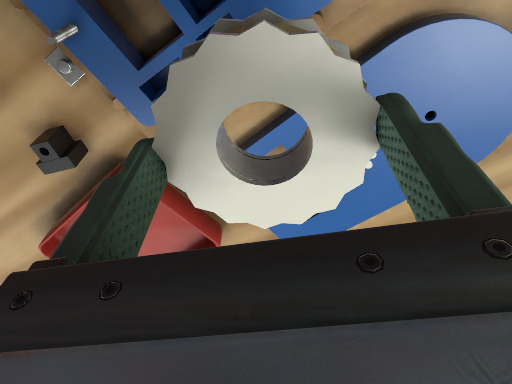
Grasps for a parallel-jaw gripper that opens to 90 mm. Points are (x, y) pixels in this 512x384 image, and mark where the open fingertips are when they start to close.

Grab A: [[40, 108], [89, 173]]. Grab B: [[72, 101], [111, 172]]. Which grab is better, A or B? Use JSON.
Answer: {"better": "A", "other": "slips"}

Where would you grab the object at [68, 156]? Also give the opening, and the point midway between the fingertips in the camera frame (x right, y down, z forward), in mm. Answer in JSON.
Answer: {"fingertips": [[30, 121], [93, 167]], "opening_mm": 57, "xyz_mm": [-161, -38, 278]}

